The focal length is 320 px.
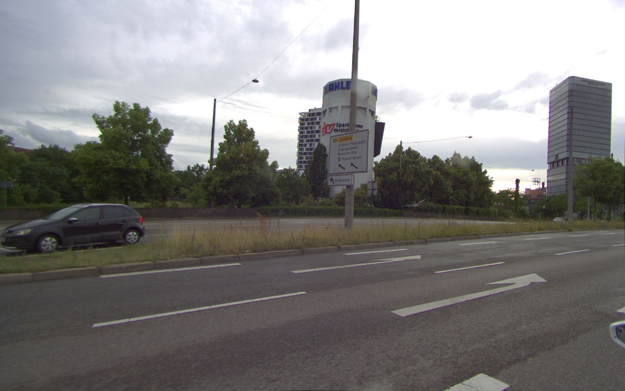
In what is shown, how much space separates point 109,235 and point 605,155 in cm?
6247

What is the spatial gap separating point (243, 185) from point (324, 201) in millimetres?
11355

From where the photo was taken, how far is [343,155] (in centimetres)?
1446

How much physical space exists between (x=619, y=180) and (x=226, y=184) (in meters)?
55.0

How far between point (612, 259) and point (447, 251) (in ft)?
13.5

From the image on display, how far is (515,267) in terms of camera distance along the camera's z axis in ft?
24.6

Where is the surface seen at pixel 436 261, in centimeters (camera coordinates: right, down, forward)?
(311, 156, 820)

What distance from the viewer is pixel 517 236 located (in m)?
15.7

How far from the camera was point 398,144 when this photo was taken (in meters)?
50.2

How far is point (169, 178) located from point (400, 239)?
22802mm

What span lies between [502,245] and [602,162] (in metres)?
39.9

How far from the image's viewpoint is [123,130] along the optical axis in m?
25.9

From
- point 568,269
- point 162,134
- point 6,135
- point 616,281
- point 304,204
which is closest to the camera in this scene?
point 616,281

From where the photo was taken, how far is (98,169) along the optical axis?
83.8 ft

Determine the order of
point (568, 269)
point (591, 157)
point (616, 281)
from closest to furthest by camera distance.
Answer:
point (616, 281)
point (568, 269)
point (591, 157)

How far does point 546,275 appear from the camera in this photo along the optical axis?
21.9 feet

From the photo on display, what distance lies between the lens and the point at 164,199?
29681 mm

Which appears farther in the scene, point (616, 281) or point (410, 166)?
point (410, 166)

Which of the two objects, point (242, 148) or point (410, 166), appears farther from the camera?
point (410, 166)

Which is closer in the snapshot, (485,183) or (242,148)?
(242,148)

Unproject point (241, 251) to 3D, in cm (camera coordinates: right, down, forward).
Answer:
(-208, 146, 903)

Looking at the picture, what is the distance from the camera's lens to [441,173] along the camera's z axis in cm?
5753

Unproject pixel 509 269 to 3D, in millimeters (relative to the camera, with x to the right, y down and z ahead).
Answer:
(4393, 1547, 7234)
